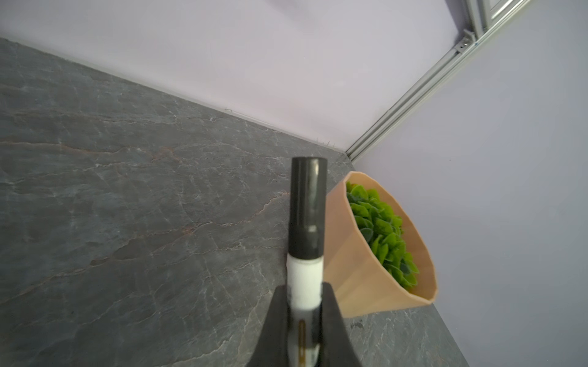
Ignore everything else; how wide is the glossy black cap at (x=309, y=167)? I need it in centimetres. Best guess: 1.2 cm.
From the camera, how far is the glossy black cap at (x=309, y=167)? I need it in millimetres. Close to 69 mm.
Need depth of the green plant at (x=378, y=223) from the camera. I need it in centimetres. Estimated at 19.0 cm.
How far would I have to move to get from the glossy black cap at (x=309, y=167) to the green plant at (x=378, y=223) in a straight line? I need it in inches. My estimate is 5.7 in.
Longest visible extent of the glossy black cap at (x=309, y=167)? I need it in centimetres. Around 3.3 cm long.
